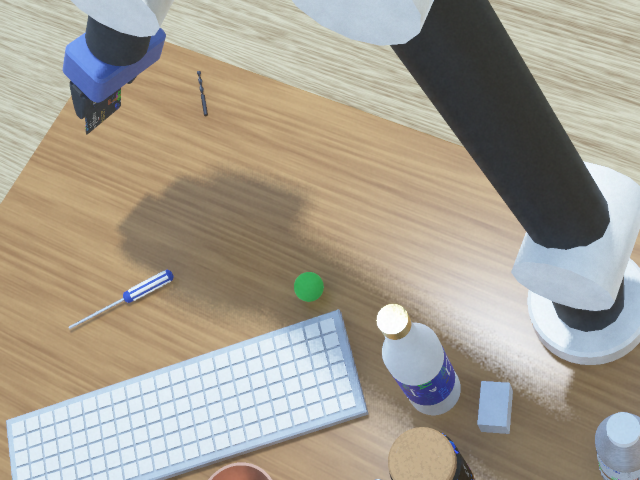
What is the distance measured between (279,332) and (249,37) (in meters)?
1.115

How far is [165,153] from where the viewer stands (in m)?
1.475

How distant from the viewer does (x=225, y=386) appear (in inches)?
51.00

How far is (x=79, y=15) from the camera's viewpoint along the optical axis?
2435 mm

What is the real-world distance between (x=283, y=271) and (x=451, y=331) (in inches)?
8.81

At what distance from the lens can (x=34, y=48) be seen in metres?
2.430

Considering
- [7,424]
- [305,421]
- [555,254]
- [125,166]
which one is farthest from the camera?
[125,166]

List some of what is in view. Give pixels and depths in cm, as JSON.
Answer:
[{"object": "ball", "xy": [308, 286], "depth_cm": 130.1}, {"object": "bottle", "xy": [418, 362], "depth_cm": 109.6}]

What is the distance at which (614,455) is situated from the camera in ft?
3.430

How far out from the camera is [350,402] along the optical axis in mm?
1247

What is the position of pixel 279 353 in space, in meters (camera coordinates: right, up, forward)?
(-0.047, -0.132, 1.295)

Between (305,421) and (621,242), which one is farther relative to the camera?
(305,421)

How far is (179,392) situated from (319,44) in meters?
1.101

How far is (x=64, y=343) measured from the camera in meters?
1.396

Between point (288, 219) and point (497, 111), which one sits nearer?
point (497, 111)

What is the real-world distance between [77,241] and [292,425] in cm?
40.6

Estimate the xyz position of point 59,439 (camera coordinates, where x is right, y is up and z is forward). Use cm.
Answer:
(-31.1, -23.8, 132.4)

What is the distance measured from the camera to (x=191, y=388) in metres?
1.306
